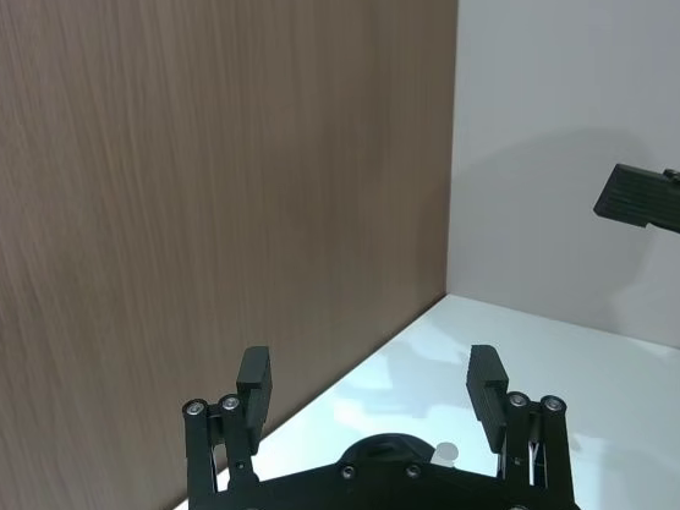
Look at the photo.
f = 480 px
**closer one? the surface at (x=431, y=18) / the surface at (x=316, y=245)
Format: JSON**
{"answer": "surface at (x=316, y=245)"}

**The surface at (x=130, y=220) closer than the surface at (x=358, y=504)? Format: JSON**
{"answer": false}

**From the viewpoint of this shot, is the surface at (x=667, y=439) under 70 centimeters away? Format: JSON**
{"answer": true}

